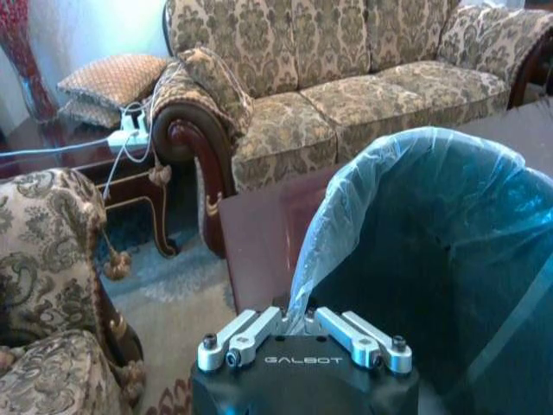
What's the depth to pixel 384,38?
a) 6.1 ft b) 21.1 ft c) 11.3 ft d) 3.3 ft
a
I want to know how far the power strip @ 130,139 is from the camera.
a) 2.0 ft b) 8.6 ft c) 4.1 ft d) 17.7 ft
c
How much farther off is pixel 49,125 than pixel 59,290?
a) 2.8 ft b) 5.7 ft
a
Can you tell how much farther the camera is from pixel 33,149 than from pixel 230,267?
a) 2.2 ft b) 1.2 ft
a
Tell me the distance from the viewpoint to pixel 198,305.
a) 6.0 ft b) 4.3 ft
b
